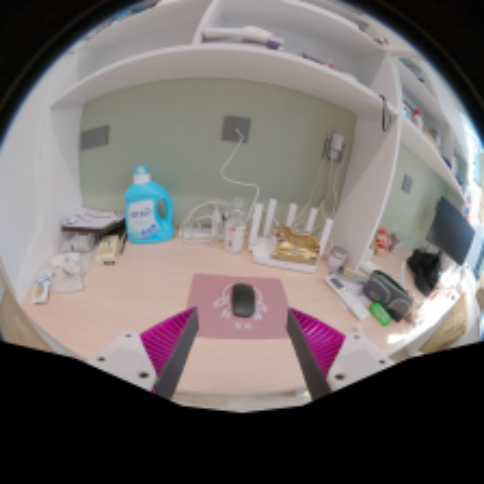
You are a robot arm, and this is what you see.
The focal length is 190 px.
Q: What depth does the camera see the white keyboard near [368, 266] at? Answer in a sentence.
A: The estimated depth of the white keyboard near [368, 266] from the camera is 643 millimetres.
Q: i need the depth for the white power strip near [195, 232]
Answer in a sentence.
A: The z-distance from the camera to the white power strip near [195, 232] is 694 millimetres.
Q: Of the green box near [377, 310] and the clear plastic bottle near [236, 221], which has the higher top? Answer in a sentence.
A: Of the green box near [377, 310] and the clear plastic bottle near [236, 221], the clear plastic bottle is taller.
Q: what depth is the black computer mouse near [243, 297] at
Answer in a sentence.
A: The black computer mouse near [243, 297] is at a depth of 459 millimetres.
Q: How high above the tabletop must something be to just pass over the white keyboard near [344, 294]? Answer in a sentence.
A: Measured up from the tabletop, the highest point of the white keyboard near [344, 294] is at 22 millimetres.
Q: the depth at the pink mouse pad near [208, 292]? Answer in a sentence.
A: The picture puts the pink mouse pad near [208, 292] at a depth of 481 millimetres.
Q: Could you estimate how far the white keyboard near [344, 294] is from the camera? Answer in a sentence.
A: In camera coordinates, the white keyboard near [344, 294] has a depth of 502 millimetres.
